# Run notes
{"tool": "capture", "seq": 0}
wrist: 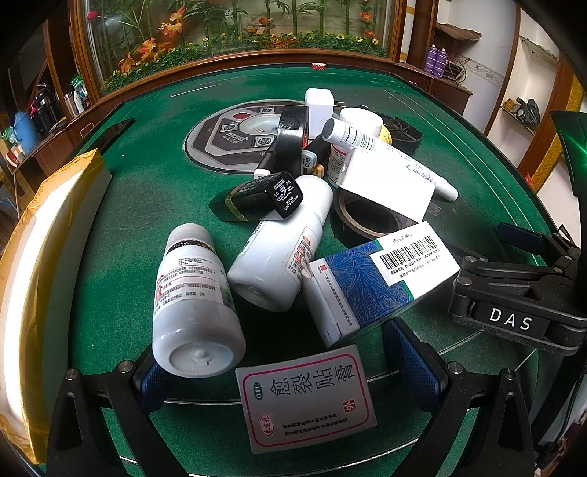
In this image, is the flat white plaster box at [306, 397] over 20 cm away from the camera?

no

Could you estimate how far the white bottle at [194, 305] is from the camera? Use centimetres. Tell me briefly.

About 7.1 cm from the camera.

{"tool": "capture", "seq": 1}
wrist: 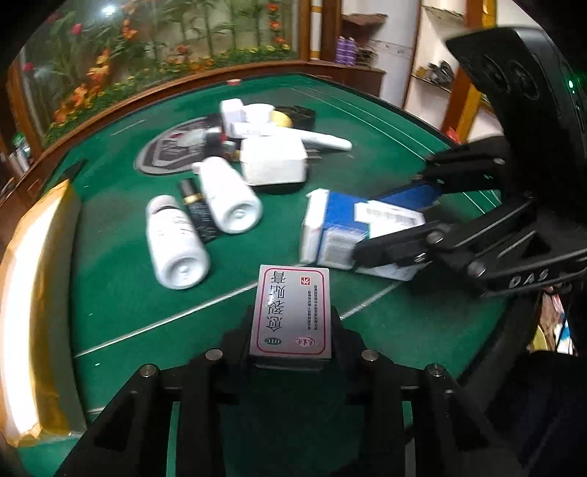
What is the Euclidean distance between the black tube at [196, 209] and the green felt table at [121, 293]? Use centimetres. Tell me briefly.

9.2 cm or so.

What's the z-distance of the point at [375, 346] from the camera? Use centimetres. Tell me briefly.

Roughly 12.2 cm from the viewpoint.

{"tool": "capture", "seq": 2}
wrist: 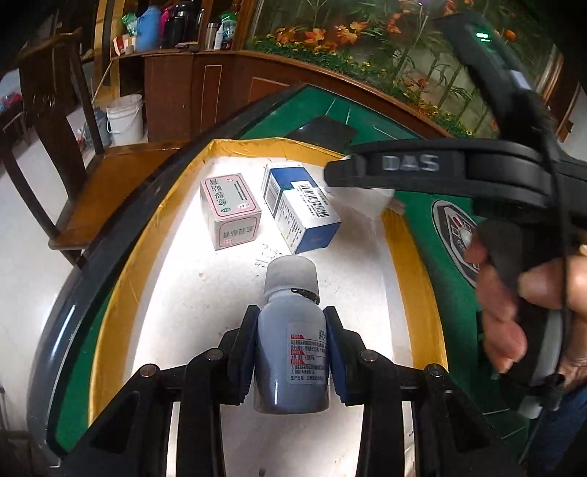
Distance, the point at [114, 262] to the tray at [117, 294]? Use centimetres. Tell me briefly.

Straight line: 5.1 cm.

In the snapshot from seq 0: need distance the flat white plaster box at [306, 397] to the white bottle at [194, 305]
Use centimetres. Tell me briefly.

~4.9 cm

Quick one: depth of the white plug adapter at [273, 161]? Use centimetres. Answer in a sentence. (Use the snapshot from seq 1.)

It's about 16.4 cm away.

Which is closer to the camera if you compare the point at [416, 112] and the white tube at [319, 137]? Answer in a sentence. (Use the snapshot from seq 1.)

The white tube at [319, 137] is closer to the camera.

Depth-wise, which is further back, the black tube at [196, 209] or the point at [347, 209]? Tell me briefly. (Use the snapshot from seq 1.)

The black tube at [196, 209], by depth.

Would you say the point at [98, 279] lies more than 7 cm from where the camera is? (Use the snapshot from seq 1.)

yes

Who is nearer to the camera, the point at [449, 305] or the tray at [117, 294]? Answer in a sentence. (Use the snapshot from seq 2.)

The tray at [117, 294] is nearer.

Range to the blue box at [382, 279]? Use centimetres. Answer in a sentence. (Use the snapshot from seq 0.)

I'd estimate 9.0 cm.

